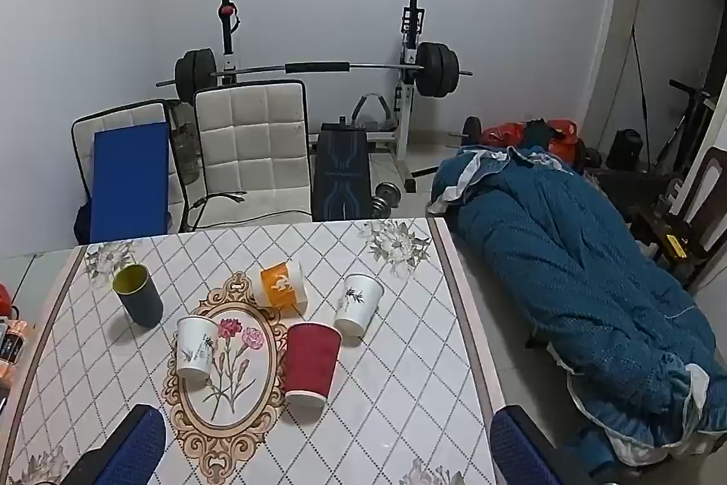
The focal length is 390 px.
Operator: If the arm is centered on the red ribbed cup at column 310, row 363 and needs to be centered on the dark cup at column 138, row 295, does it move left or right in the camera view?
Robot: Left
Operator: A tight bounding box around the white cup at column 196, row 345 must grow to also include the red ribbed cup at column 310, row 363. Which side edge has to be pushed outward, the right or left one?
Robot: Right
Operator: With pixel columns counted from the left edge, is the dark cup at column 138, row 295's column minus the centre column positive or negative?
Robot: Negative
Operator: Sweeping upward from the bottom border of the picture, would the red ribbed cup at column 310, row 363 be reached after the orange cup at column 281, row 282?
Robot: No
